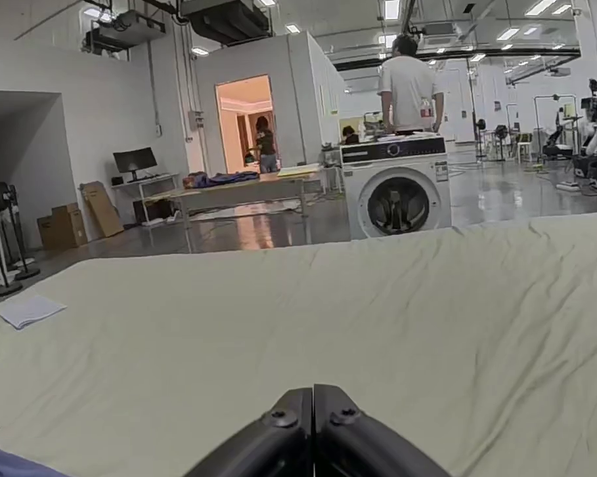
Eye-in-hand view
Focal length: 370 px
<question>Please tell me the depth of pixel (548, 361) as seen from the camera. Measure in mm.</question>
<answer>405mm</answer>
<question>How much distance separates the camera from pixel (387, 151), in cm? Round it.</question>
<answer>195cm</answer>
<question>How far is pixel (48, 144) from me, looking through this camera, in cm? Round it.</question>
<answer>481cm</answer>
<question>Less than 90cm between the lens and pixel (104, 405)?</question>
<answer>yes</answer>
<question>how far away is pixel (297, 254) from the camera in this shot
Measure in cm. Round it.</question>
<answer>107cm</answer>
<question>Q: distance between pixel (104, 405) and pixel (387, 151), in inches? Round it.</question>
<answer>71in</answer>
